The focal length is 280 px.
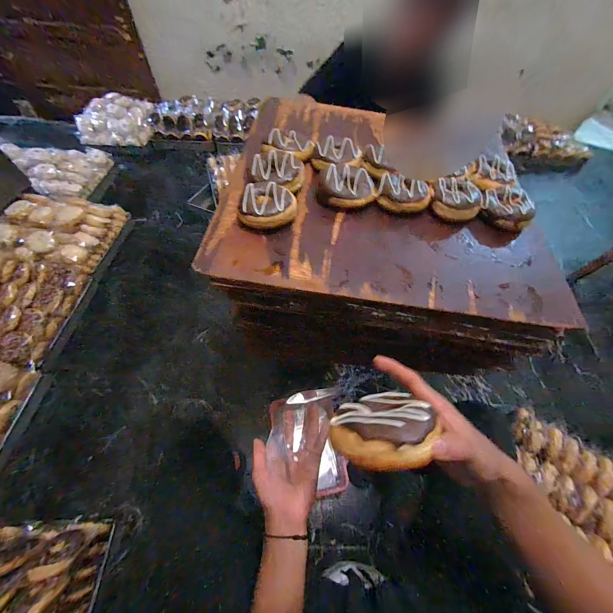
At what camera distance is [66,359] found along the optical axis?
3.304 feet

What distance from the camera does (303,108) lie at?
699 millimetres

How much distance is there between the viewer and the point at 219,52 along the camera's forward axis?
1781 millimetres

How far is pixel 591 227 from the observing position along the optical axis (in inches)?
69.94

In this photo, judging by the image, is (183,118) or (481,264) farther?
(183,118)

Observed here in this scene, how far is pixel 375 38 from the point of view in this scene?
99.2 centimetres

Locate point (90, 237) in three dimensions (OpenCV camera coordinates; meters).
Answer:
(-0.926, -0.295, 1.187)

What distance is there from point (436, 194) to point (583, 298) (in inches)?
49.88

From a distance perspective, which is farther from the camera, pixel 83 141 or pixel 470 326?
pixel 83 141

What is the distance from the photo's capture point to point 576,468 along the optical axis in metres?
0.673

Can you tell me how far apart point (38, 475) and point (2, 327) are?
0.499 metres

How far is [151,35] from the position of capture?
5.701ft

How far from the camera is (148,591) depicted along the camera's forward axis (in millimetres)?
714

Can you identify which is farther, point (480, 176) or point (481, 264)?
point (480, 176)

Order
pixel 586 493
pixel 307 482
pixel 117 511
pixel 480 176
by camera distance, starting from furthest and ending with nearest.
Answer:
pixel 117 511 > pixel 586 493 > pixel 480 176 > pixel 307 482

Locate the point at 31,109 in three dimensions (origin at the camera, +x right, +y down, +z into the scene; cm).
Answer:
(-177.1, -126.9, 178.5)

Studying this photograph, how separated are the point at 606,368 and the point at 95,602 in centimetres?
156.6

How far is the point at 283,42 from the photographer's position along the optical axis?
1663 mm

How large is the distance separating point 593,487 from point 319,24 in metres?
2.333

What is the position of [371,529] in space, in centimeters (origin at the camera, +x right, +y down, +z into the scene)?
(17.8, 61.3, 76.0)

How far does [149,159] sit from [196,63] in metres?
0.701

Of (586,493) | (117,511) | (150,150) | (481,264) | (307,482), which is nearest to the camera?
(307,482)

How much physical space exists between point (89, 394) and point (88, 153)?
4.491 ft
